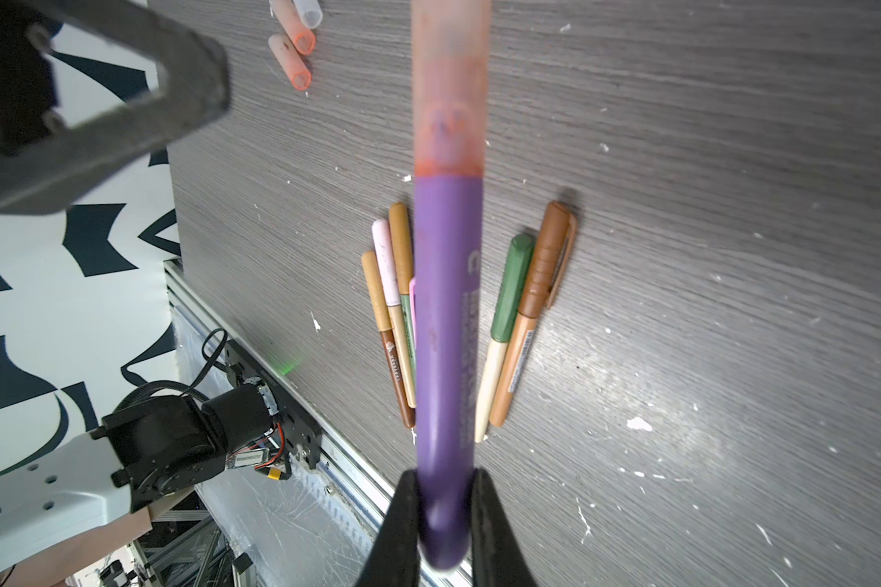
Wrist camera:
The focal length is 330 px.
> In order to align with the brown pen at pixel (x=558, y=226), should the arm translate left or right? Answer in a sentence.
With respect to the fingers, the brown pen at pixel (x=558, y=226) is located on the right.
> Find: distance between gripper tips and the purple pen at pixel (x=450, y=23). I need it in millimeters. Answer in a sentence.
The Euclidean distance from the gripper fingertips to the purple pen at pixel (x=450, y=23) is 102 millimeters.
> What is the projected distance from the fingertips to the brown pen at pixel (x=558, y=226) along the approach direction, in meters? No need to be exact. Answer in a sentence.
Depth-wise, along the approach, the brown pen at pixel (x=558, y=226) lies in front of the fingers by 0.10 meters.
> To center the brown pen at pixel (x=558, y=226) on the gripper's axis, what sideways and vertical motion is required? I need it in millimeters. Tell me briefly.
You'd move 52 millimeters right and 44 millimeters up.
